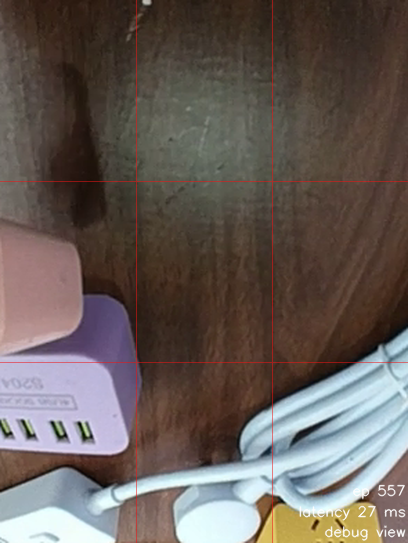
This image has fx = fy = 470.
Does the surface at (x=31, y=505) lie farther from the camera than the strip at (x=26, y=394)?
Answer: yes
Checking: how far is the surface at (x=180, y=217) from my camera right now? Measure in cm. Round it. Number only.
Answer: 14
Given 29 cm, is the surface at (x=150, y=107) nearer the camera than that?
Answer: yes
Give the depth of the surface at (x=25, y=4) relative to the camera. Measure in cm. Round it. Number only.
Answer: 10
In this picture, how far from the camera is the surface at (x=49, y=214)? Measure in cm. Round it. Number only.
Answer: 14
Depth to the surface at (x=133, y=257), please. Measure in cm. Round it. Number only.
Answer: 15
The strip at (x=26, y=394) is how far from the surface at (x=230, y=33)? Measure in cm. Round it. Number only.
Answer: 12
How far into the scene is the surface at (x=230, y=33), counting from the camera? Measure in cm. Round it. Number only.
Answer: 11
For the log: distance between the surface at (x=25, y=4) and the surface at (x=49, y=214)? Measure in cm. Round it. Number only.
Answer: 6
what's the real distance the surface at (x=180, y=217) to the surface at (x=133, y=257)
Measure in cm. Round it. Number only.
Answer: 2
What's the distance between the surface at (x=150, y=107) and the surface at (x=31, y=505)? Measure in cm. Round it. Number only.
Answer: 19
